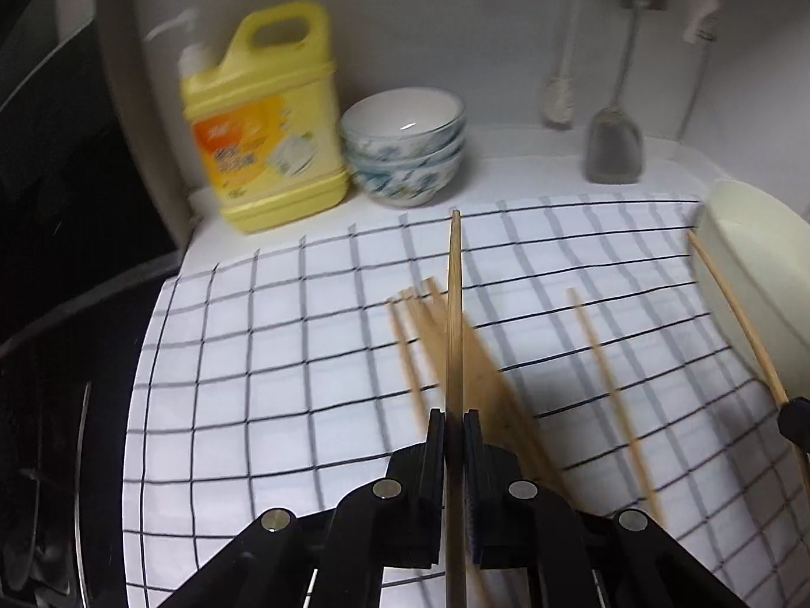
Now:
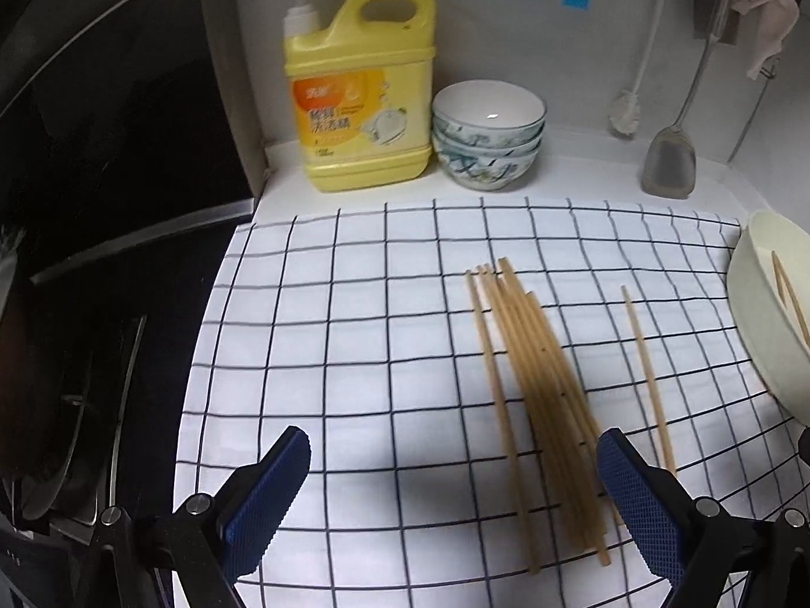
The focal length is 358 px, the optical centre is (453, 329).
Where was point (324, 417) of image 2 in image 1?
[249, 477]
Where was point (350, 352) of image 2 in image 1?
[271, 405]
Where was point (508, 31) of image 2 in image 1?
[416, 33]
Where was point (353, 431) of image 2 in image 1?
[278, 490]
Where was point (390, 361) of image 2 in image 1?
[311, 411]
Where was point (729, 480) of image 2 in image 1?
[721, 489]
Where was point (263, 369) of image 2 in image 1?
[190, 431]
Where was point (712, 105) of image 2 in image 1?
[652, 79]
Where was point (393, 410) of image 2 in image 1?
[317, 464]
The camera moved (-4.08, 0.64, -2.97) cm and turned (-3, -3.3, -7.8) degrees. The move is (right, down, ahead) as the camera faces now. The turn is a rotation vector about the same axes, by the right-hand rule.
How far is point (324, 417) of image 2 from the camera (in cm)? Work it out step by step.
In image 1: (249, 477)
Lens distortion: too large to triangulate
Estimated depth ≈ 22.6 cm
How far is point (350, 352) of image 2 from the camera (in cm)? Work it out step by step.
In image 1: (271, 405)
Lens distortion: too large to triangulate
Estimated depth ≈ 25.5 cm
